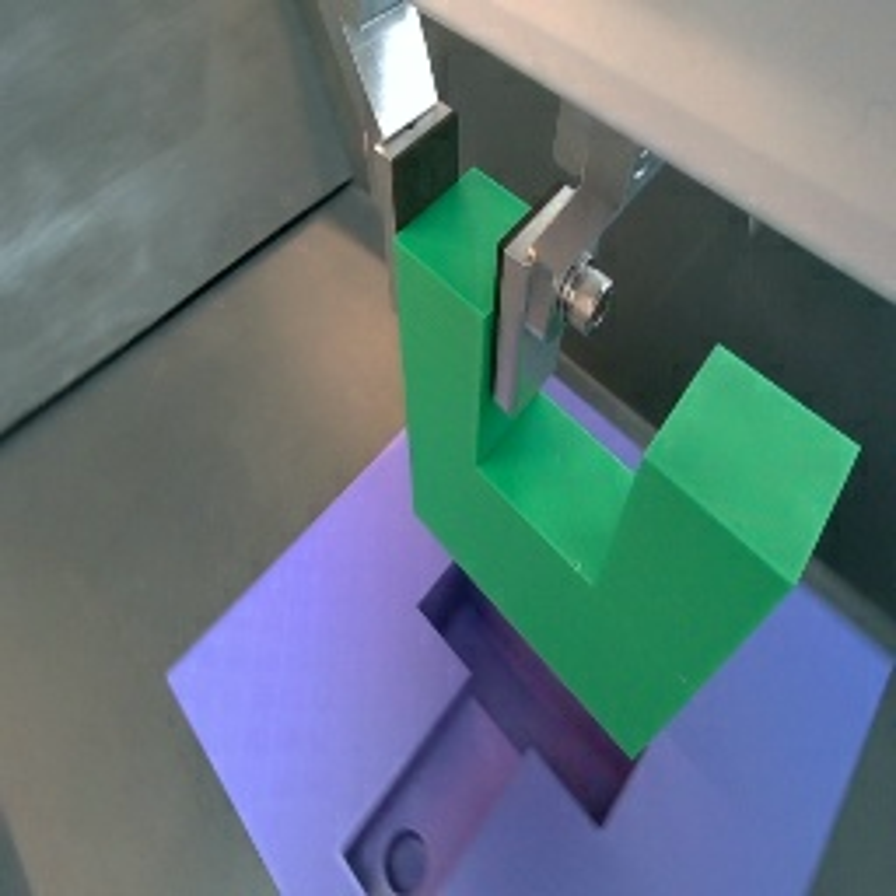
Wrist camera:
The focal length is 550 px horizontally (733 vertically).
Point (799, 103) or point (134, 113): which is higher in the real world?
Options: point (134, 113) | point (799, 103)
point (799, 103)
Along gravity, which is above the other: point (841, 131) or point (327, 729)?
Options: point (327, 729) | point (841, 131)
point (841, 131)
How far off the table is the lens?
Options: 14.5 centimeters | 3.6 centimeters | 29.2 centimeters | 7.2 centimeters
29.2 centimeters
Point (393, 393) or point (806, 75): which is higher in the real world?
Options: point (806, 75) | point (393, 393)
point (806, 75)
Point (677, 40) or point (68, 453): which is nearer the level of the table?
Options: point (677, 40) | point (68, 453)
point (68, 453)
